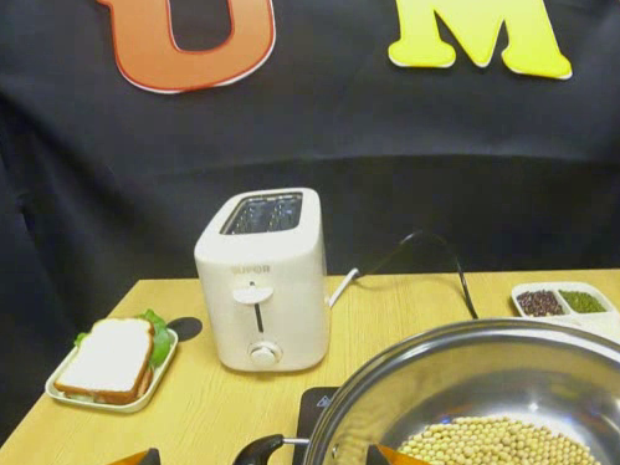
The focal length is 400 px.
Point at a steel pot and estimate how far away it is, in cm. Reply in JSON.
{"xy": [534, 371], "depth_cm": 24.7}
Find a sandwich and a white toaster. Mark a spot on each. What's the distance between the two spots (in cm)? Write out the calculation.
Sandwich: pixel (112, 363), depth ≈ 39.1 cm
White toaster: pixel (264, 277), depth ≈ 35.3 cm
Difference across the image ≈ 19.0 cm
Depth difference = 39.1 - 35.3 = 3.8 cm
Distance = √(difference across the image² + depth difference²) = √(19.0² + 3.8²) = 19.4 cm
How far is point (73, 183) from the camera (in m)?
0.616
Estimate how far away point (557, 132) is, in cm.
49.1
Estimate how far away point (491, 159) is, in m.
0.538
